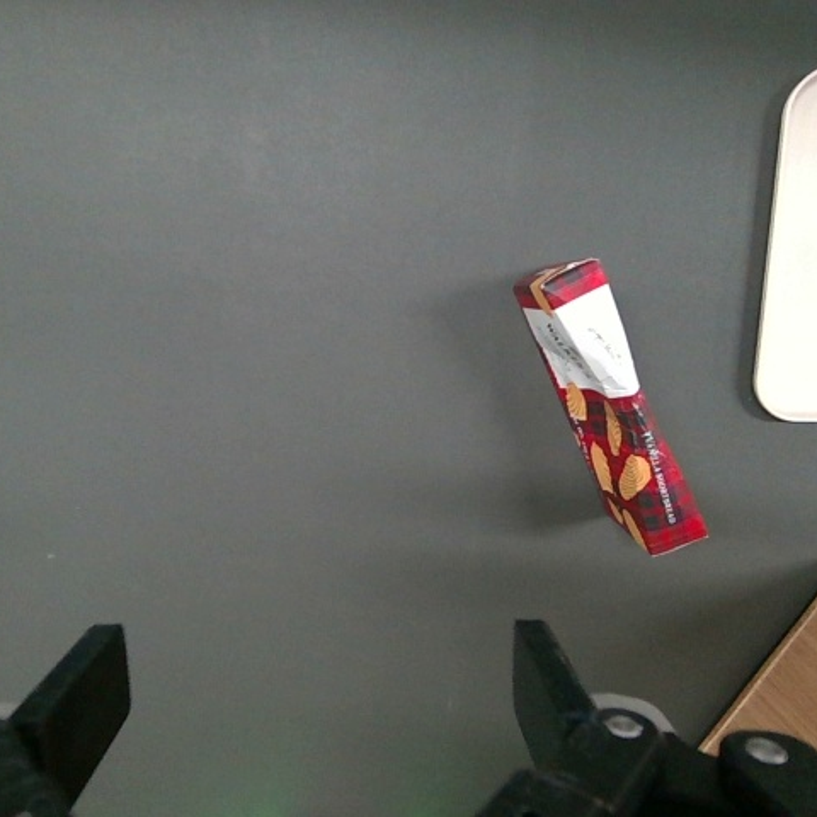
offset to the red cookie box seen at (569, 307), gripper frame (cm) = 14.7 to the right / 7.8 up / 27.9 forward
